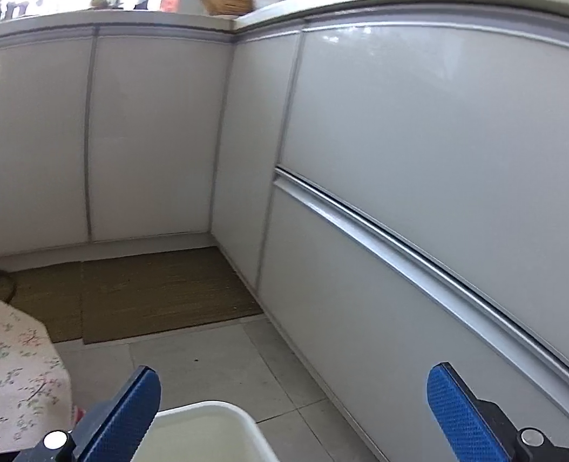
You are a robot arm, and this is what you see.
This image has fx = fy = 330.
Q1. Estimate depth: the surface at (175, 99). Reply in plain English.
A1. Estimated at 864 millimeters.

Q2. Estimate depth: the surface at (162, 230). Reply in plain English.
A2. Estimated at 1018 millimeters.

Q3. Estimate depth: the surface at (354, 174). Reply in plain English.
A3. Estimated at 477 millimeters.

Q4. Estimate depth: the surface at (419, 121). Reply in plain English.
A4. Estimated at 370 millimeters.

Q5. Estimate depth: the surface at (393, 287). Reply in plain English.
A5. Estimated at 417 millimeters.

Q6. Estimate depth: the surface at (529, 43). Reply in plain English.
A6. Estimated at 230 millimeters.

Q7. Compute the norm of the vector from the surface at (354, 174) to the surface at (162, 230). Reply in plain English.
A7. 734 millimeters or so.

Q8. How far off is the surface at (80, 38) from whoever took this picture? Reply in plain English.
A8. The surface at (80, 38) sits about 652 millimeters away.

